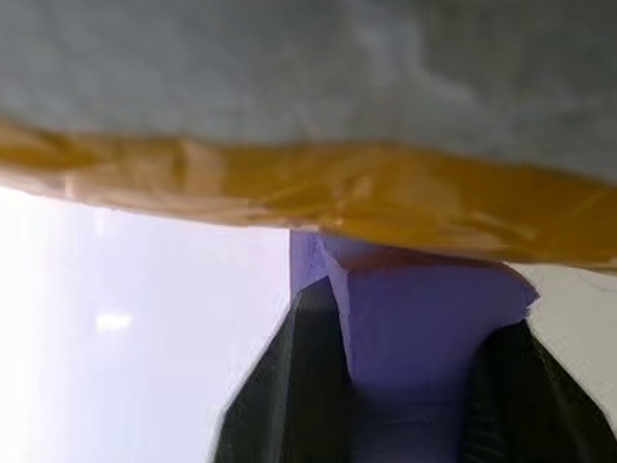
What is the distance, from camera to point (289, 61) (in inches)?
2.36

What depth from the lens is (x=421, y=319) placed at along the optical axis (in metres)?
0.067

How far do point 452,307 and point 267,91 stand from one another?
33mm

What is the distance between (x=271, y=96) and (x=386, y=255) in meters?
0.022

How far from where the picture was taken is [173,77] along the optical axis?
6.2 cm

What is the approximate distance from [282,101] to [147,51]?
0.015m

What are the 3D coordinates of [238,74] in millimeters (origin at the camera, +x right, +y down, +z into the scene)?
(-7, -17, 61)

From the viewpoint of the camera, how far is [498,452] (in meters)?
0.065

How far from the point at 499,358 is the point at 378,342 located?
1.5 centimetres

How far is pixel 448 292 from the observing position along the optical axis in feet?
0.215

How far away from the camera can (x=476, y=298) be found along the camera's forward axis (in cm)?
6.6

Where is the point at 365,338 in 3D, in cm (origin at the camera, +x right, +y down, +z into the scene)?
(0.7, 1.3, 6.7)

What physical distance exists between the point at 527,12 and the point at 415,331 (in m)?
0.037

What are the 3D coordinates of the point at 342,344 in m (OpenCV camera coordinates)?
(0.004, 0.014, 0.070)

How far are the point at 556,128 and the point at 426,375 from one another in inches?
1.33

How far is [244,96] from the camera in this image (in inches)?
2.48

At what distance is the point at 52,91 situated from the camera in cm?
6.5

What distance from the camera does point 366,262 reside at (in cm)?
6.5
